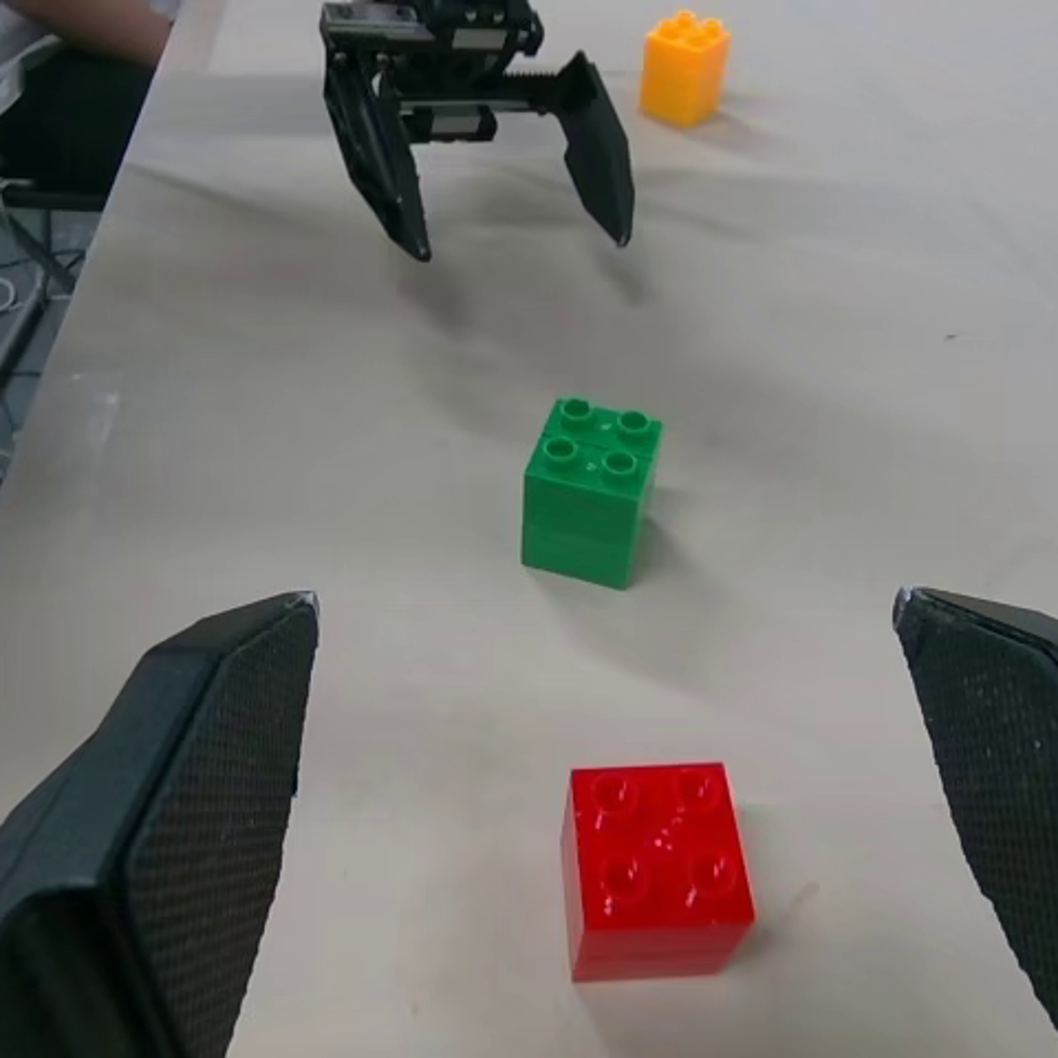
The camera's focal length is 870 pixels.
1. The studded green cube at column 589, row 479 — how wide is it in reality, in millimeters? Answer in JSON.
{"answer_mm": 31}
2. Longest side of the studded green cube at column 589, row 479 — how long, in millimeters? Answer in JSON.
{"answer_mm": 46}
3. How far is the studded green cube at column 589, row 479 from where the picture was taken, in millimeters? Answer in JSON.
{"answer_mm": 220}
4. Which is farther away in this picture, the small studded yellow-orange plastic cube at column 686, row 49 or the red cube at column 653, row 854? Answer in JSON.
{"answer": "small studded yellow-orange plastic cube"}
